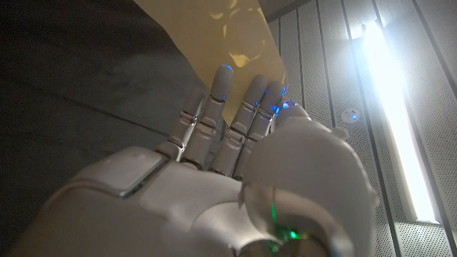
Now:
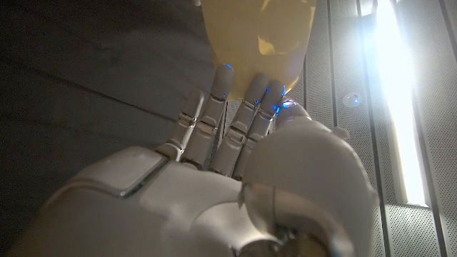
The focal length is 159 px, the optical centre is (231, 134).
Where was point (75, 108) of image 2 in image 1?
[86, 128]
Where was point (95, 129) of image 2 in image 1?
[103, 148]
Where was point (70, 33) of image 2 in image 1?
[86, 62]
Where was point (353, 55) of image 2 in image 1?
[348, 73]
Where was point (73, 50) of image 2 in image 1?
[88, 76]
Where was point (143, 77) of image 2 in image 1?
[149, 98]
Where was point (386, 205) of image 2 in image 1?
[396, 223]
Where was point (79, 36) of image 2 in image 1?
[94, 63]
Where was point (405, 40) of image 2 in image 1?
[395, 58]
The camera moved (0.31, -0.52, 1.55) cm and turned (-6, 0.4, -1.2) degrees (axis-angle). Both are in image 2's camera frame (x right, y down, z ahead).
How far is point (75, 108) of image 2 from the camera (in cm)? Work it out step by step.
In image 1: (86, 128)
Lens distortion: small
With the camera's turn undone = (86, 128) rotated by (6, -0.4, 1.2) degrees = (83, 108)
Disparity in x = 83 - 75 = 8 px, too small to triangulate
Depth ≈ 34.1 cm
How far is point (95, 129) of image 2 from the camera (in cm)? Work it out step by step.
In image 1: (103, 148)
Lens distortion: small
With the camera's turn undone = (103, 148) rotated by (6, -0.4, 1.2) degrees = (101, 129)
Disparity in x = 101 - 95 = 6 px, too small to triangulate
Depth ≈ 36.7 cm
